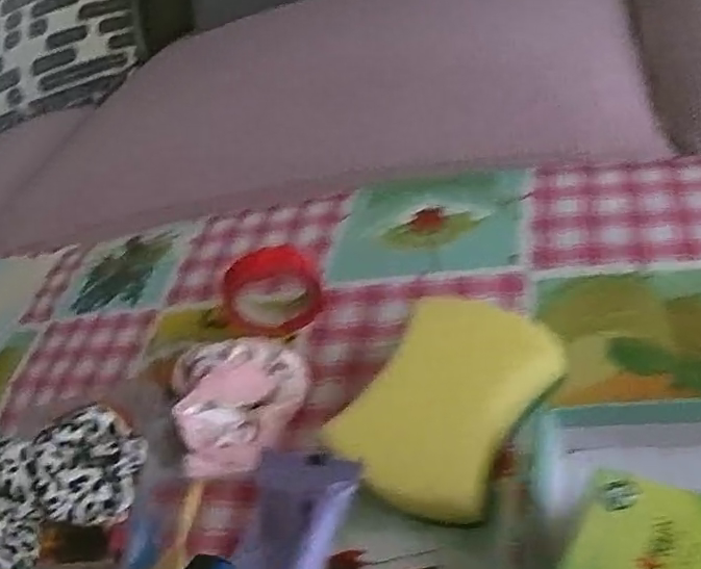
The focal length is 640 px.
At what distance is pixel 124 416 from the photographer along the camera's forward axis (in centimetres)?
28.2

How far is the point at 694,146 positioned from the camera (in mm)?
420

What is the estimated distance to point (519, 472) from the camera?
0.255m

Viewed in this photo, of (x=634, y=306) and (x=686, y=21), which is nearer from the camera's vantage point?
(x=634, y=306)

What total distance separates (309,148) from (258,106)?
0.127m

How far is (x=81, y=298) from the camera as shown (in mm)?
481

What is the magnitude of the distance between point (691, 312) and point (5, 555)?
0.332 m

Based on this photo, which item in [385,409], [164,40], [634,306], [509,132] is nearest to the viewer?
[385,409]

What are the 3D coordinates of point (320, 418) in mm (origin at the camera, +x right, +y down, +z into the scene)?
(-16, 66, 314)

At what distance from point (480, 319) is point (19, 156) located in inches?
34.17

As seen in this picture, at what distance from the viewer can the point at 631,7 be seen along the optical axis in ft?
2.194

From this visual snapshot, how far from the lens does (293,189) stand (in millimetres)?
498

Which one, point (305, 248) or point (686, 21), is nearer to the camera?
point (305, 248)

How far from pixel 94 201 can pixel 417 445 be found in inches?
19.62

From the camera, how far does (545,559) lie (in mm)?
205

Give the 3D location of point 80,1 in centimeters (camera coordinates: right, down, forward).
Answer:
(-46.3, -46.6, 91.6)

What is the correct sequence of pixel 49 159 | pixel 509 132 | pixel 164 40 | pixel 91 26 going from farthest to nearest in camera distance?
1. pixel 164 40
2. pixel 91 26
3. pixel 49 159
4. pixel 509 132

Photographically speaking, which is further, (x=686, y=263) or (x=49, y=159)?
(x=49, y=159)

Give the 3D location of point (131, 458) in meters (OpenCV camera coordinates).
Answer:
(-0.090, 0.065, 0.240)

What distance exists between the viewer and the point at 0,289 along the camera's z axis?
21.88 inches

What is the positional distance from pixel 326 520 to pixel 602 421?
116 millimetres

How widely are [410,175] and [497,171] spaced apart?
74 millimetres

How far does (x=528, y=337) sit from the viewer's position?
266 mm
